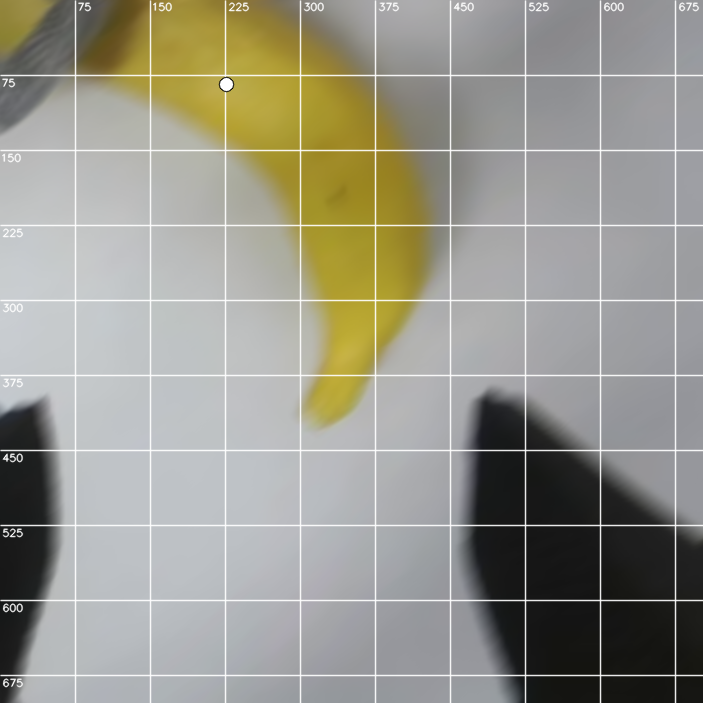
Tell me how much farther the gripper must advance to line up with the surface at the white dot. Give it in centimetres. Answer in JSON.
{"result_cm": 11.9}
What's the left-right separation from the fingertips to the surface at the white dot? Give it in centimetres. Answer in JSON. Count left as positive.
{"left_cm": 0.6}
